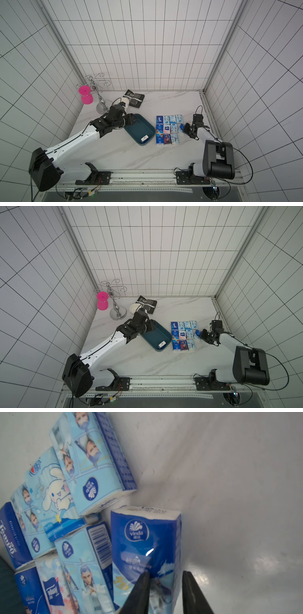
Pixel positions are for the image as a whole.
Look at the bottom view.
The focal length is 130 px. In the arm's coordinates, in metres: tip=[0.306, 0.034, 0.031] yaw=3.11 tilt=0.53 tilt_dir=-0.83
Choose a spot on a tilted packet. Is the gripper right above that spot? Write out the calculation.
Tilted packet: at (146, 541)
Going straight down, the gripper lands at: (166, 579)
Gap right in the image ≈ -0.007 m
Gap up in the image ≈ 0.031 m
Image right, in the arm's axes = (cos(yaw), sin(yaw)) = (cos(3.11), sin(3.11)) = (-1.000, 0.032)
Image up, in the arm's axes = (-sin(yaw), cos(yaw)) = (-0.032, -1.000)
Move = gap right × image right + gap up × image up = -0.007 × (-1.000, 0.032) + 0.031 × (-0.032, -1.000) = (0.006, -0.031) m
Goal = tip + move = (0.306, 0.034) + (0.006, -0.031) = (0.312, 0.003) m
Distance to move = √(0.006² + (-0.031)²) = 0.032 m
Lined up (within 0.02 m)? 0.032 ≥ 0.02, so no
